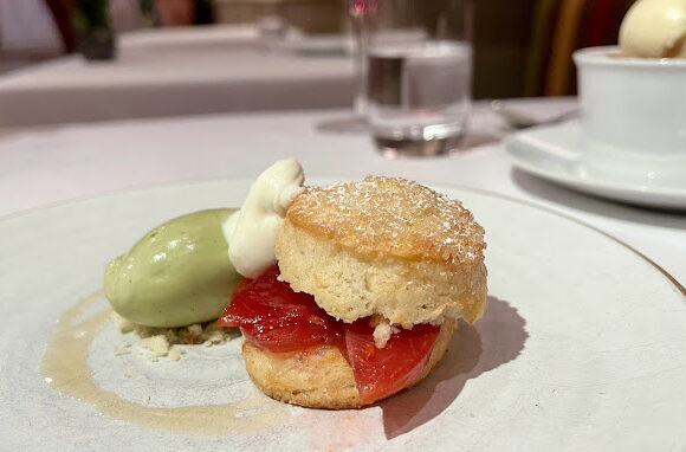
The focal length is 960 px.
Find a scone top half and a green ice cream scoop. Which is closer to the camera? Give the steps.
Scone top half: at (384, 252), depth ≈ 26.7 cm
Green ice cream scoop: at (174, 272), depth ≈ 32.4 cm
Comparison: 26.7 < 32.4
Closer: scone top half
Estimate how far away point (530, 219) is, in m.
0.356
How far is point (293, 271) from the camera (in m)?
0.287
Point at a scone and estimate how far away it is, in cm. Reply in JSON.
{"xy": [360, 292], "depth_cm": 27.3}
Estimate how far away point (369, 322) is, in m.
0.281
